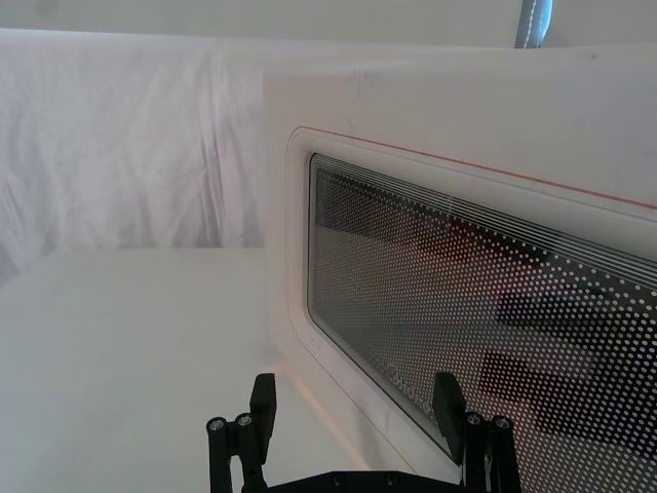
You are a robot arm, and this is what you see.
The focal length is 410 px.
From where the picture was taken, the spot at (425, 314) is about 8 inches away.
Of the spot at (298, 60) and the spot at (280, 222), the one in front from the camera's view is the spot at (280, 222).
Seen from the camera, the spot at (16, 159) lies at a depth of 24 inches.
